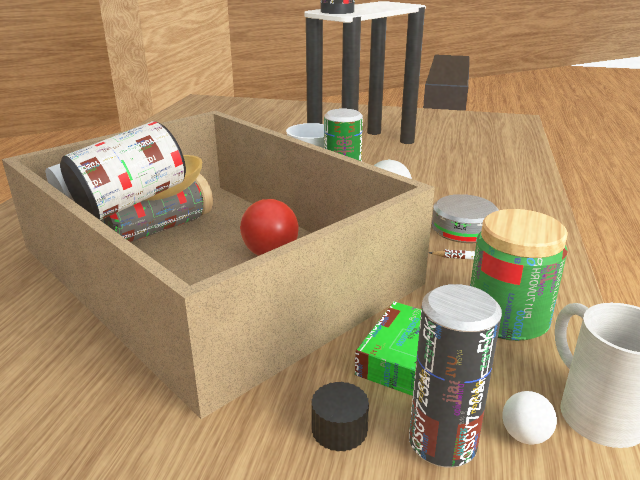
The cap @ (340,416) lies at roughly 44.0 centimeters from the camera.
The surface at (432,102) lies at roughly 220.6 centimeters from the camera.
The can @ (123,169) and the ball @ (529,417) are 43.8 centimeters apart.
As for the ball @ (529,417) and the jar @ (520,269), the farther away is the jar.
